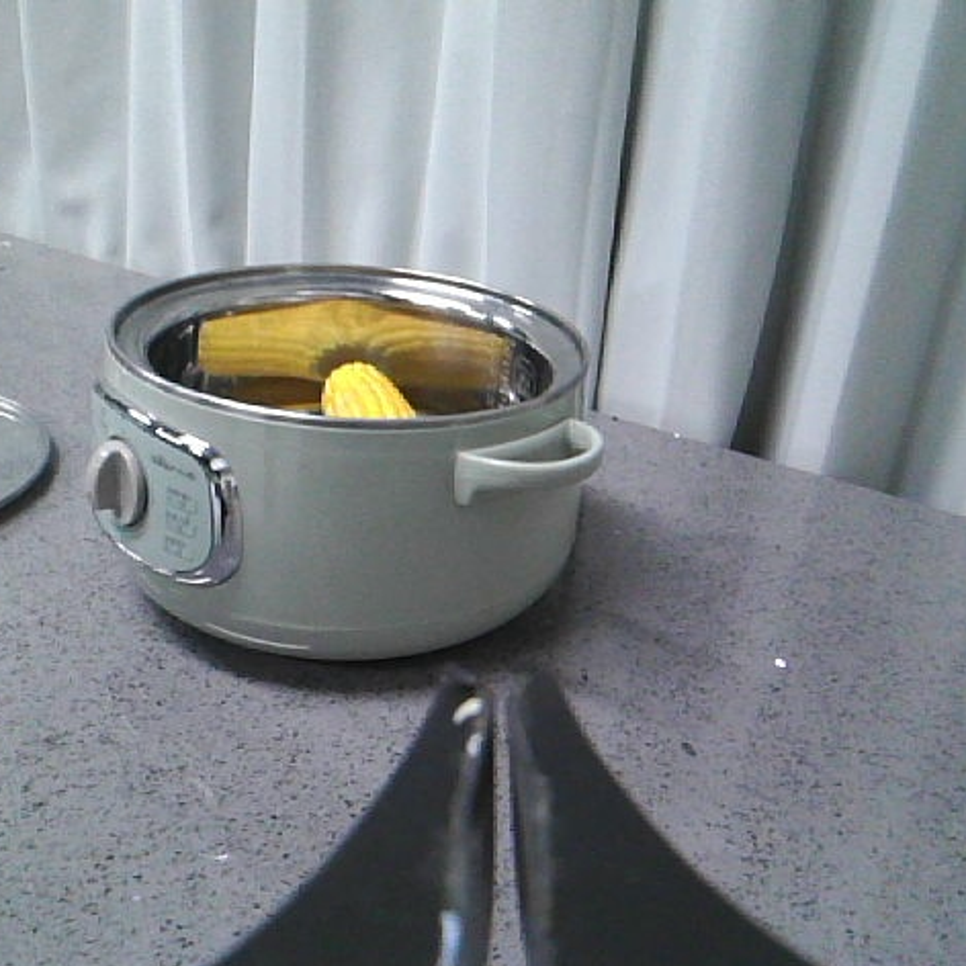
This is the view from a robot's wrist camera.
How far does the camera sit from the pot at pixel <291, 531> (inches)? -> About 16.6 in.
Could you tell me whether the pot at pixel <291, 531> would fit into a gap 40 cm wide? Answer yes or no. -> Yes
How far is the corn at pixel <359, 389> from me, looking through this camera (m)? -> It's 0.531 m away.
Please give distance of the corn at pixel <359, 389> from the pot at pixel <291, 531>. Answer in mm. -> 129 mm
